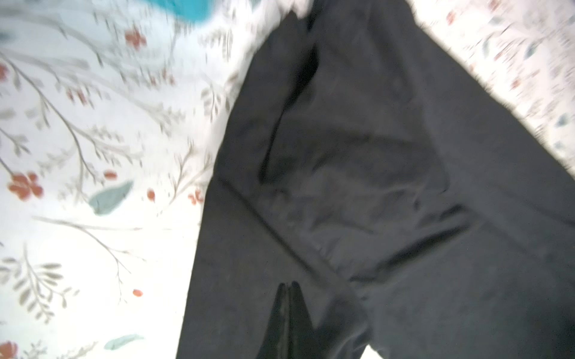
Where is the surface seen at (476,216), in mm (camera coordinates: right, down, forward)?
(225, 40, 239)

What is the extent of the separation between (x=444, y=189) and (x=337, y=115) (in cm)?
14.1

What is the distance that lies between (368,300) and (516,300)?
0.238 m

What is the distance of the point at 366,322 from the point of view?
7.48 inches

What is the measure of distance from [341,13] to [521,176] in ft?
1.018

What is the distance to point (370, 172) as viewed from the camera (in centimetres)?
18.4

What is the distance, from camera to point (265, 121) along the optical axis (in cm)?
18.3

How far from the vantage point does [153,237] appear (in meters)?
0.160

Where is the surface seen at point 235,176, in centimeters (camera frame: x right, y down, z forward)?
(-4.5, -0.3, 17.4)

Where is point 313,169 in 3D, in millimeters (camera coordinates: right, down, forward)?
(22, -8, 170)

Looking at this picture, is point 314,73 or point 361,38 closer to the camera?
point 314,73

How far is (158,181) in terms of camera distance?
0.162 m

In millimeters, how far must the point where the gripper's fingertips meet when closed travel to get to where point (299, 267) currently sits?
97

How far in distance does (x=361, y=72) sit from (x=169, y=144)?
0.606 ft

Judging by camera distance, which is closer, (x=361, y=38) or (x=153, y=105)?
(x=153, y=105)

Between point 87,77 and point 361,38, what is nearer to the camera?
point 87,77

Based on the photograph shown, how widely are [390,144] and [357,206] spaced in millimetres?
66

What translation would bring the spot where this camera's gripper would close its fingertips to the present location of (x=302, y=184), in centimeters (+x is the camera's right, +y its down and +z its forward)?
(1.3, -4.7, 7.3)

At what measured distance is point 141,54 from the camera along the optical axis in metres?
0.161

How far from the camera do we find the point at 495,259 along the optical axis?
26.1 cm

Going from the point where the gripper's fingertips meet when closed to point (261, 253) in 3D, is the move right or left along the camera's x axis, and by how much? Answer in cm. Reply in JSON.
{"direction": "left", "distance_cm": 2.2}

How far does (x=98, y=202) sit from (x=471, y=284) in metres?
0.397

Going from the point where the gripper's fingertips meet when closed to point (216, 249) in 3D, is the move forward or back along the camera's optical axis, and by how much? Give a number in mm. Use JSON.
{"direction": "forward", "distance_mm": 75}

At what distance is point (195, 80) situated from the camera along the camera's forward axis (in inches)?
6.77

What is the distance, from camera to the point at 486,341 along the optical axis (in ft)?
0.836
